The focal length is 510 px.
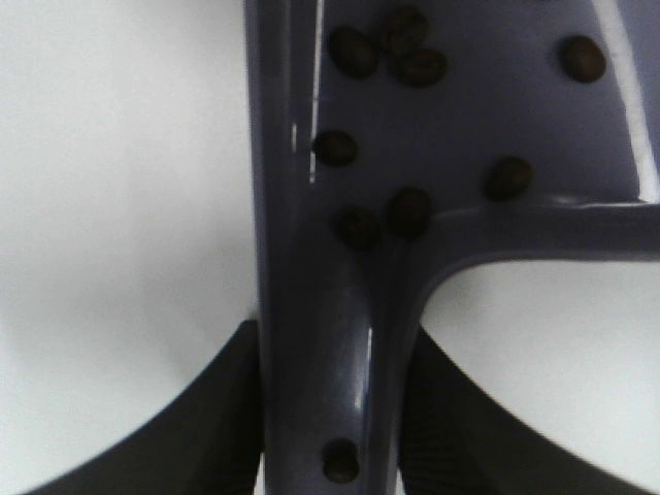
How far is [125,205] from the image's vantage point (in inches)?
4.44

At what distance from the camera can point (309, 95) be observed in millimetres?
106

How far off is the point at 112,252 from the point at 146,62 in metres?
0.044

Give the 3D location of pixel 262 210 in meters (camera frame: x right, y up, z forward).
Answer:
(-0.015, 0.003, 0.115)

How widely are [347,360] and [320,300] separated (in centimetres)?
1.7

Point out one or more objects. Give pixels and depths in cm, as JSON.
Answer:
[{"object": "coffee beans", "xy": [411, 211], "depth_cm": 11.3}, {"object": "dustpan", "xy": [330, 310], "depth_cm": 12.1}]

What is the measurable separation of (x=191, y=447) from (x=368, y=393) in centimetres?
6.4

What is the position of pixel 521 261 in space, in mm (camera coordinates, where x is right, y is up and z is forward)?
(45, -9, 120)

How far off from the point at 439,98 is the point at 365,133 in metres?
0.017

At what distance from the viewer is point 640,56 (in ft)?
0.345

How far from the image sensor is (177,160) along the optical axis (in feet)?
0.357

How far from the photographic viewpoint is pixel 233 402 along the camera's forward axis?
0.083 m

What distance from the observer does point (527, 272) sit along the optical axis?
0.120m

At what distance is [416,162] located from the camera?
0.112m

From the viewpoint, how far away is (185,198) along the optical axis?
0.112 meters
